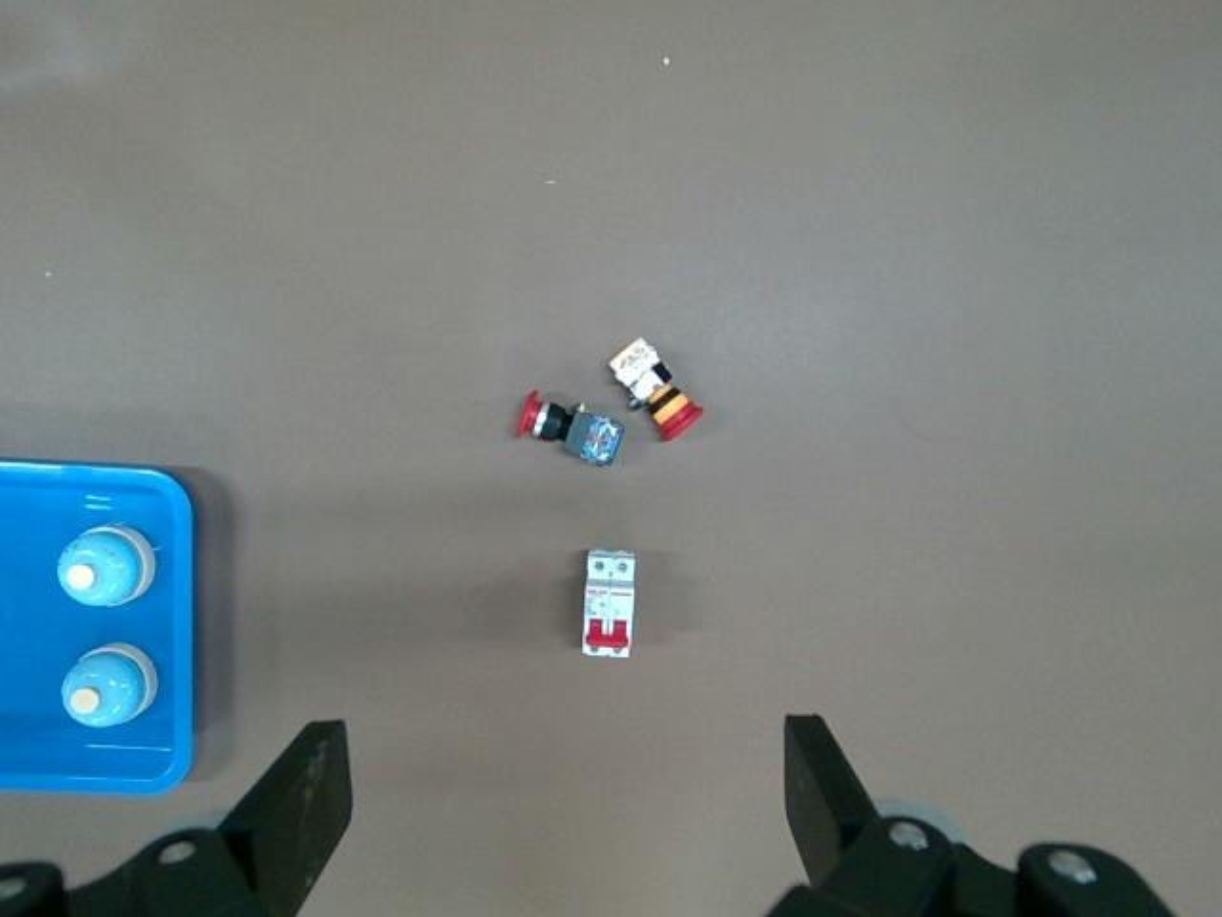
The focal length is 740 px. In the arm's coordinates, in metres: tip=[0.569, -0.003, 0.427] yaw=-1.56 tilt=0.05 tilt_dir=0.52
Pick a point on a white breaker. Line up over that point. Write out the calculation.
White breaker: at (611, 604)
Where the gripper would land: (610, 498)
Error right in the picture ≈ 0.001 m
Error up in the picture ≈ -0.070 m
Picture right, in the arm's axes = (cos(yaw), sin(yaw)) = (cos(-1.56), sin(-1.56)) = (0.011, -1.000)
Picture up, in the arm's axes = (-sin(yaw), cos(yaw)) = (1.000, 0.011)
Move = error right × picture right + error up × picture up = 0.001 × (0.011, -1.000) + (-0.070) × (1.000, 0.011) = (-0.070, -0.002) m
New position = tip + move = (0.569, -0.003) + (-0.070, -0.002) = (0.499, -0.005) m
Length of the move = √((-0.070)² + (-0.002)²) = 0.070 m
Lined up before the move (within 0.02 m)? 0.070 ≥ 0.02, so no
